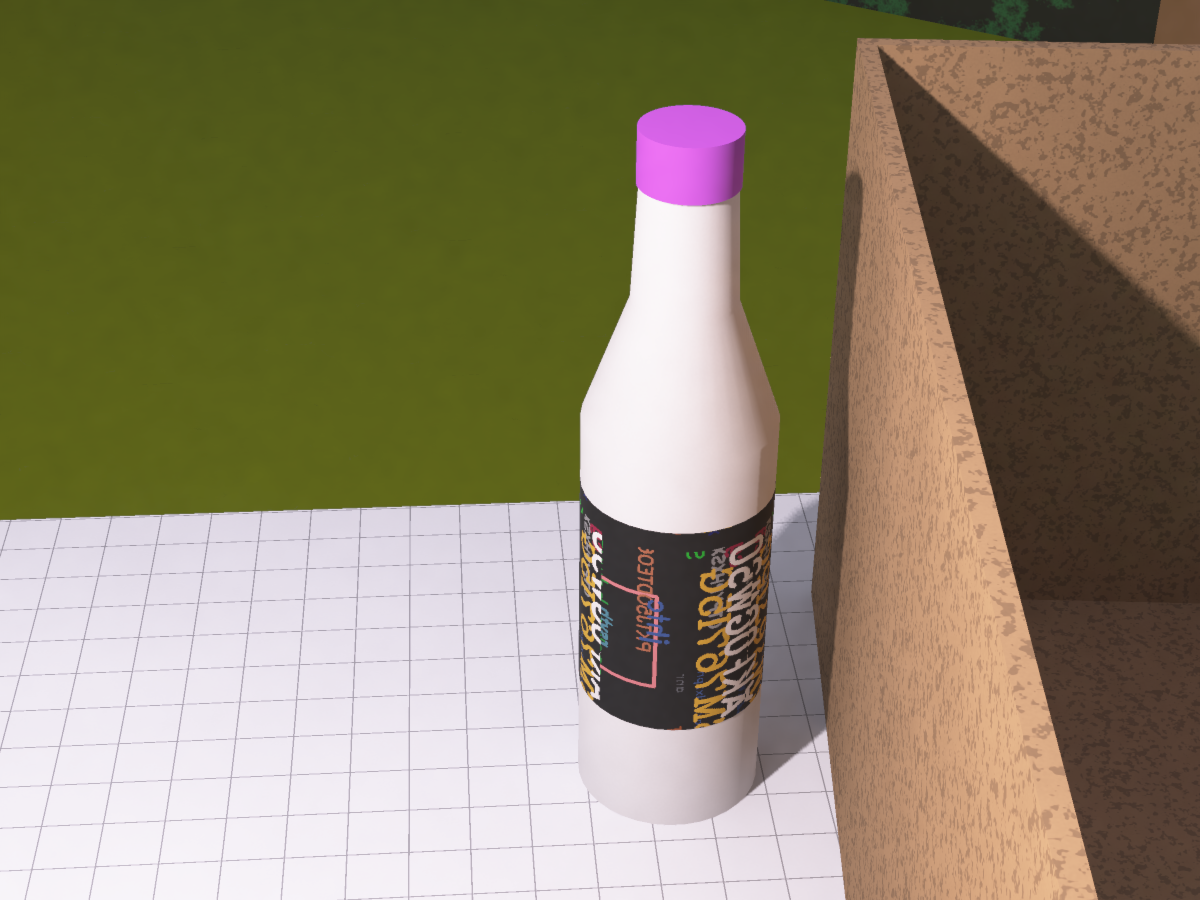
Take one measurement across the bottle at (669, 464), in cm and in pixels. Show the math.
Real size ≈ 5.8 cm
Edges: (580, 461), (776, 468)
Size in pixels = √((776 - 580)² + (468 - 461)²) = 196 px
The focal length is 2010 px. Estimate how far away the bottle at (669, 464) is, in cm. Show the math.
Depth = focal length × real size / size in pixels = 2010 × 5.8 / 196 = 59.5 cm
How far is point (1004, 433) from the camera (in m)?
0.716
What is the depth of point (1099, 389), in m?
0.705
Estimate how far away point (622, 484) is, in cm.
58.9
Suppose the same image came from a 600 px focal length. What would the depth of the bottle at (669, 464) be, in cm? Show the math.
Depth = focal length × real size / size in pixels = 600 × 5.8 / 196 = 17.8 cm
